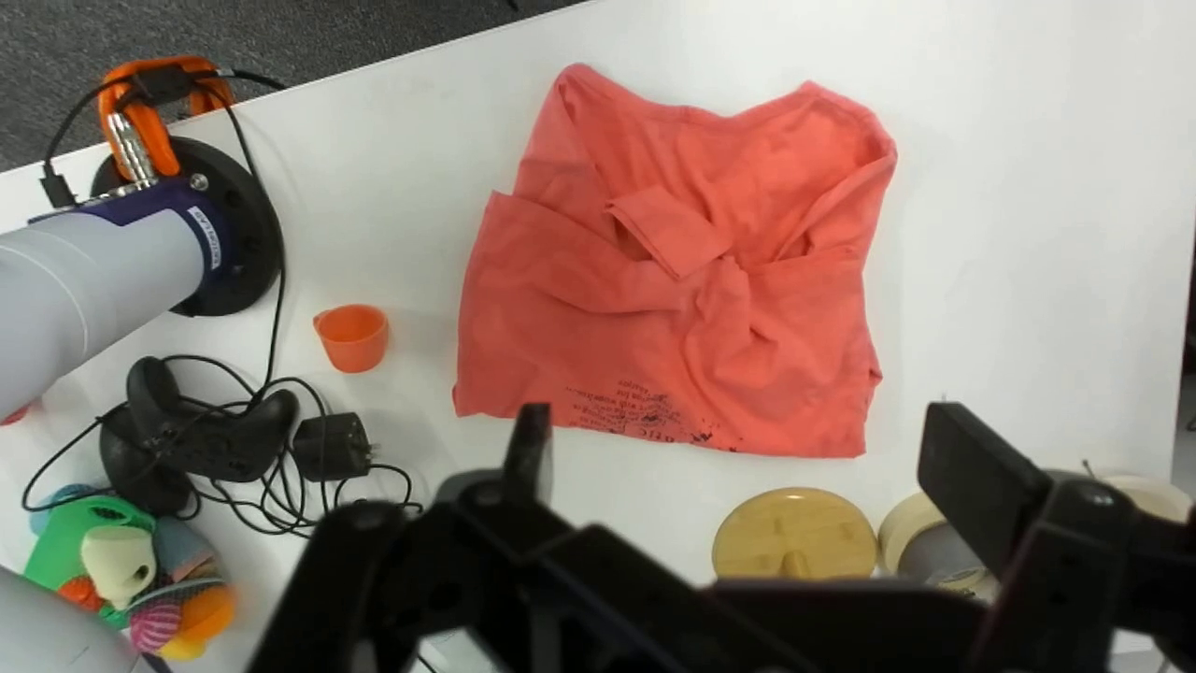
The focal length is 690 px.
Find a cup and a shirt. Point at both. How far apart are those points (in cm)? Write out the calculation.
Cup: pixel (353, 337), depth ≈ 61.8 cm
Shirt: pixel (636, 319), depth ≈ 59.8 cm
Gap across the image ≈ 25.5 cm
Depth gap = 61.8 − 59.8 = 2.0 cm
Straight-line distance = √(gap across the image² + depth gap²) = √(25.5² + 2.0²) = 25.6 cm
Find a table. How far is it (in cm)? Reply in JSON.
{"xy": [1028, 281], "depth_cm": 57.9}
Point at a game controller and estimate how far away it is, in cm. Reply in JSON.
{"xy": [223, 449], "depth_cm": 64.7}
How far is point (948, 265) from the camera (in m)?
0.579
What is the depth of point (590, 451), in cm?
68.3
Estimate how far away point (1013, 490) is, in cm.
12.6
